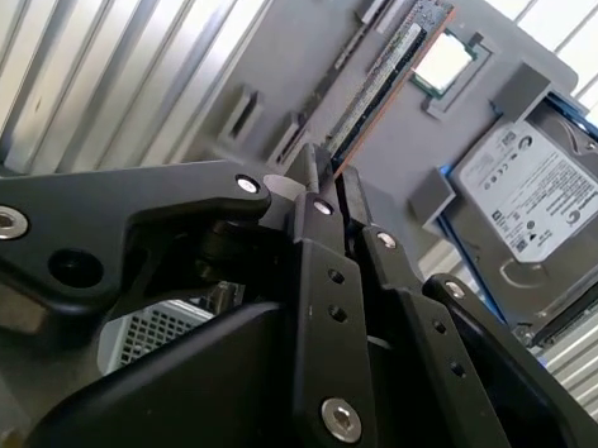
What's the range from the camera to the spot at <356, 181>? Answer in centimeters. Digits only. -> 14.6
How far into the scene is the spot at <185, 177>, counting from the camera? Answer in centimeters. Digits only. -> 9.8
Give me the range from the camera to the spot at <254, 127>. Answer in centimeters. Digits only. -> 33.8
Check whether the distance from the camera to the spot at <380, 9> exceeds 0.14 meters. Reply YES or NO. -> YES
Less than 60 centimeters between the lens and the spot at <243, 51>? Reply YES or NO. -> YES
